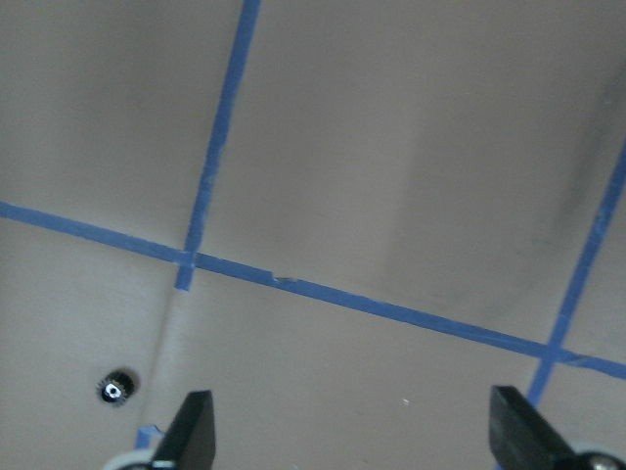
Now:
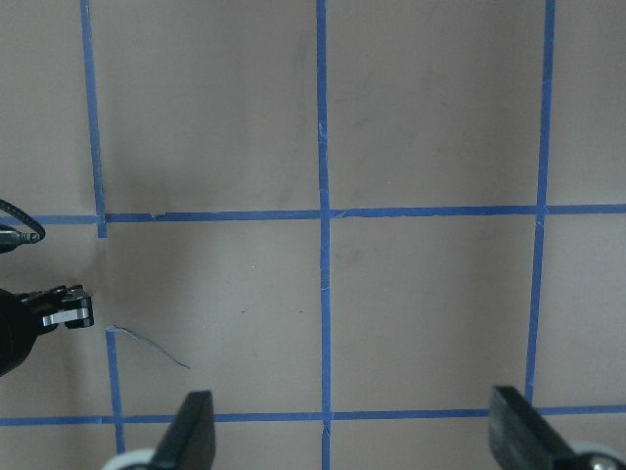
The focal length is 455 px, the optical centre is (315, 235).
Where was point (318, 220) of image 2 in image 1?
[536, 360]
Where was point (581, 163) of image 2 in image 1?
out of view
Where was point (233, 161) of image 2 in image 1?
[436, 229]
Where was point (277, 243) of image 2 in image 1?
[458, 376]
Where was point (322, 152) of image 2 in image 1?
[584, 257]
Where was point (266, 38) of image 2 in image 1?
[565, 47]
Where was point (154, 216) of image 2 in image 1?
[276, 280]
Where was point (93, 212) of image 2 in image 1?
[179, 246]
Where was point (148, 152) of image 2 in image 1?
[302, 175]
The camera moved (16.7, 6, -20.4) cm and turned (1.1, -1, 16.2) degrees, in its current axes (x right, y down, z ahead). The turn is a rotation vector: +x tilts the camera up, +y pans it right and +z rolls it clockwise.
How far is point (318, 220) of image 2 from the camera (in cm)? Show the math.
Same point in image 1: (536, 360)
Lens distortion: small
Corrected for the turn = (536, 360) rotated by (-1.1, 1, -16.2) degrees = (575, 302)
Parallax in x = 575 - 318 = 257 px
Pixels from centre = 575 - 315 = 260 px
Depth = (focal length * move right - pixels from centre * move ahead) / parallax = (455 * 16.7 - 260 * (-20.4)) / 257 = (7598.5 - (-5304)) / 257 = 12902.5 / 257 = 50.2 cm
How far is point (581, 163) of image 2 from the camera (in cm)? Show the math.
Same point in image 1: out of view, so can't triangulate
Depth by eye ≈ 49.4 cm
